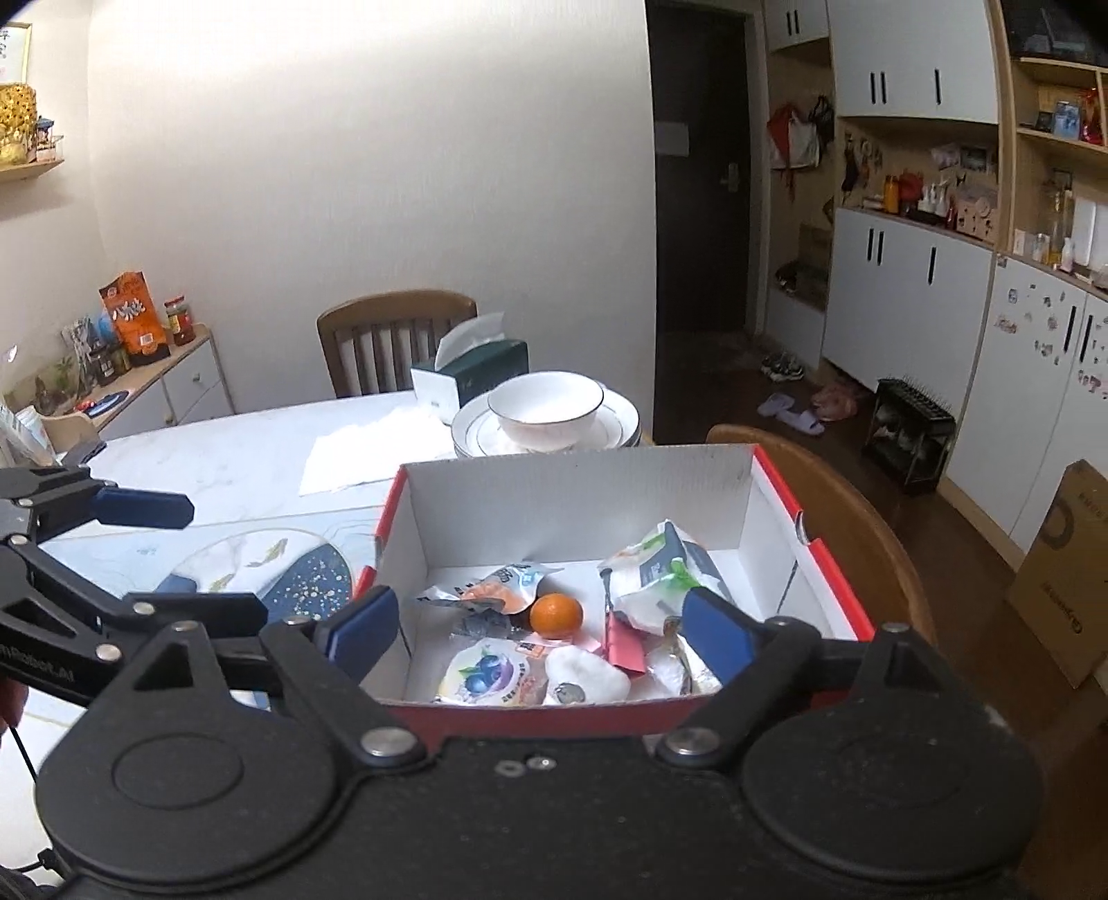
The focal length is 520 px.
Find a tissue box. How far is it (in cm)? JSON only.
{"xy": [490, 363], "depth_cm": 64.9}
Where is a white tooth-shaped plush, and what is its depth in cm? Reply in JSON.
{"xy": [602, 682], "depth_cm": 28.1}
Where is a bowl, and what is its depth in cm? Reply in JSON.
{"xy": [532, 401], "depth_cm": 53.6}
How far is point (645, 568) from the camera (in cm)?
35.4
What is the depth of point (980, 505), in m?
1.349
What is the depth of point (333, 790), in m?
0.045
